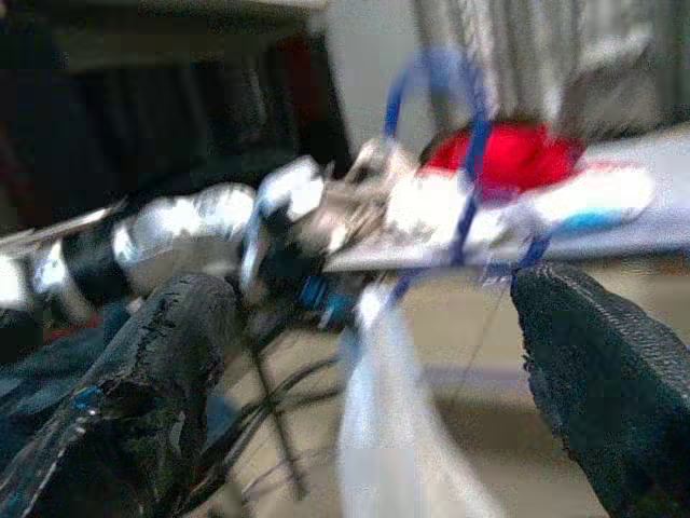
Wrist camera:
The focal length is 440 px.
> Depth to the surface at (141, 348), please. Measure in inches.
It's 2.6 inches away.
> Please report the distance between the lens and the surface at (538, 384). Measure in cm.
Maybe 8.5 centimetres.
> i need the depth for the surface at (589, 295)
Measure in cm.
That's 7.6 centimetres.
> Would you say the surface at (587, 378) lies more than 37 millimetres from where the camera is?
Yes.
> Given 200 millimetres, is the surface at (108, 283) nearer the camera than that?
No.
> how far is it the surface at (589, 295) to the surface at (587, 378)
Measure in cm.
I'd say 1.4 centimetres.
